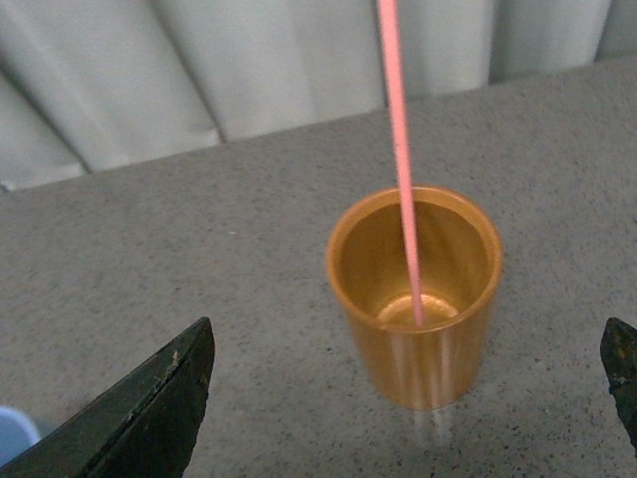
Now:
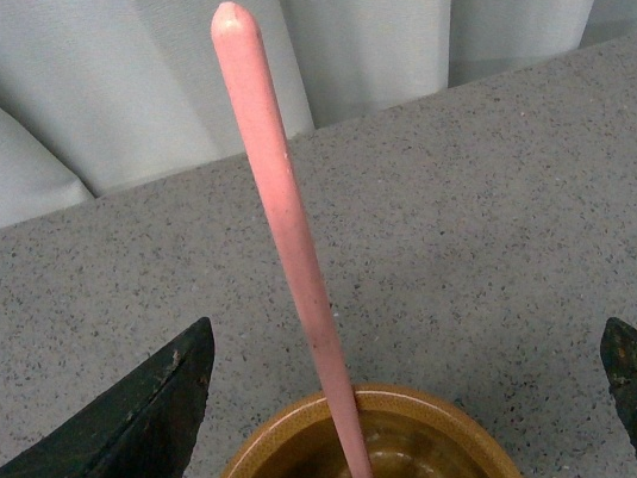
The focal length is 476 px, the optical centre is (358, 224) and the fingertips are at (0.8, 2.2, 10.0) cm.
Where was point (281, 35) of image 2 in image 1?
[368, 26]
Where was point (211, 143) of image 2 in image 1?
[312, 109]
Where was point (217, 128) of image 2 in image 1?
[318, 97]
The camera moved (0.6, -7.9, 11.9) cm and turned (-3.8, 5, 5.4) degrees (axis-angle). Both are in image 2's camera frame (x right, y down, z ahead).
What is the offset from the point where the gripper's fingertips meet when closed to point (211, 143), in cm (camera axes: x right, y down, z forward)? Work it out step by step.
In image 1: (312, 109)
Lens distortion: small
Without the rotation = (312, 109) rotated by (3.8, -5, -5.4) degrees = (256, 80)
Shift in y = 80 - 143 = -63 px
Pixels from centre = 80 - 224 = -144 px
Depth = (focal length * move down - pixels from centre * move ahead) / shift = (476 * (-7.9) - (-144) * 11.9) / (-63) = (-3760.4 - (-1713.6)) / (-63) = -2046.8 / (-63) = 32.5 cm
Right of the camera = (x - centre x) * depth / focal length = (211 - 358) * 32.5 / 476 = -10.0 cm
Down from the camera = (y - centre y) * depth / focal length = (143 - 224) * 32.5 / 476 = -5.5 cm
Offset = (right, down, depth) - fingertips = (-10.0, -5.5, 32.5) - (0.8, 2.2, 10.0) = (-10.8, -7.7, 22.5) cm
If I closed now, would that point be between the fingertips? no
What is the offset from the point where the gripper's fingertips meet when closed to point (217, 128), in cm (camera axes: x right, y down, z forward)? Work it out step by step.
In image 1: (318, 97)
Lens distortion: small
Without the rotation = (318, 97) rotated by (3.8, -5, -5.4) degrees = (261, 67)
Shift in y = 67 - 128 = -61 px
Pixels from centre = 67 - 224 = -157 px
Depth = (focal length * move down - pixels from centre * move ahead) / shift = (476 * (-7.9) - (-157) * 11.9) / (-61) = (-3760.4 - (-1868.3)) / (-61) = -1892.1 / (-61) = 31.0 cm
Right of the camera = (x - centre x) * depth / focal length = (217 - 358) * 31.0 / 476 = -9.2 cm
Down from the camera = (y - centre y) * depth / focal length = (128 - 224) * 31.0 / 476 = -6.3 cm
Offset = (right, down, depth) - fingertips = (-9.2, -6.3, 31.0) - (0.8, 2.2, 10.0) = (-10.0, -8.5, 21.0) cm
If I closed now, would that point be between the fingertips? no
